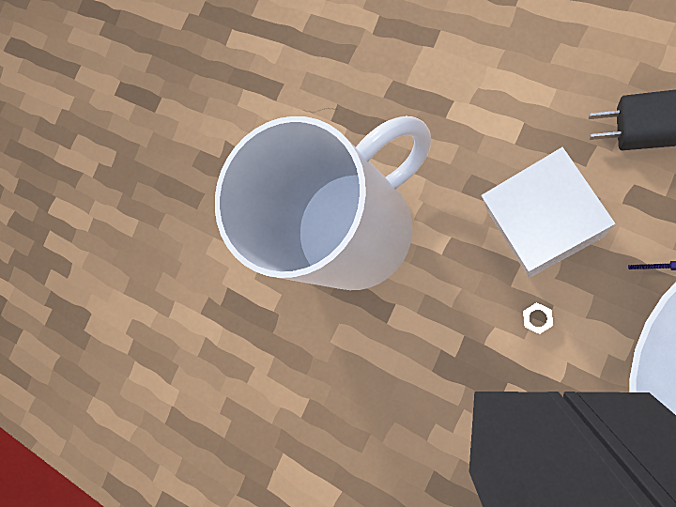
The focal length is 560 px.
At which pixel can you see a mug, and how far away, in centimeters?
(314, 202), 39.5 centimeters

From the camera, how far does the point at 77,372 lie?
17.68 inches

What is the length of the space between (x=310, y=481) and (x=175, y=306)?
16.2cm

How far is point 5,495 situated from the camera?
5.243ft

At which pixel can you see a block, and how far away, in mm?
[547,212], 301 mm

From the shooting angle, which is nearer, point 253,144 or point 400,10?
point 253,144

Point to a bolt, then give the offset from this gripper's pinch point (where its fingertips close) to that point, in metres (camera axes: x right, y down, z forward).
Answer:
[653, 266], offset (0.143, -0.024, 0.225)

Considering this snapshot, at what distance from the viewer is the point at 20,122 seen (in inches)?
19.73

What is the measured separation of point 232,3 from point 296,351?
0.905 ft

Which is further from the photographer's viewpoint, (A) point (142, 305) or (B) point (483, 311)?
(A) point (142, 305)

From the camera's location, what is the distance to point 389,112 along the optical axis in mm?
389

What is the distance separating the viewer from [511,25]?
0.369m

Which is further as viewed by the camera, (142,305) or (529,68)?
(142,305)

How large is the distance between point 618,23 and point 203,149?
0.978ft

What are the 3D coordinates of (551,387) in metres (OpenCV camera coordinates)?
(0.128, 0.080, 0.336)

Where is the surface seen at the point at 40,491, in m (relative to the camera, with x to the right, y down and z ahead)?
(-0.825, 0.661, 1.560)

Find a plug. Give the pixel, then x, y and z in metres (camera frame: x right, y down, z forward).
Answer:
(642, 121), at (0.170, -0.074, 0.314)

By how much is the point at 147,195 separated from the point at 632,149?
346mm

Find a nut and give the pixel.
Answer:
(545,311)

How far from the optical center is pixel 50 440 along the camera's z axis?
450 mm

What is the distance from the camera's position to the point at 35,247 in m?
0.479

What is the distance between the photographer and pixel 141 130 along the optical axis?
0.457 m
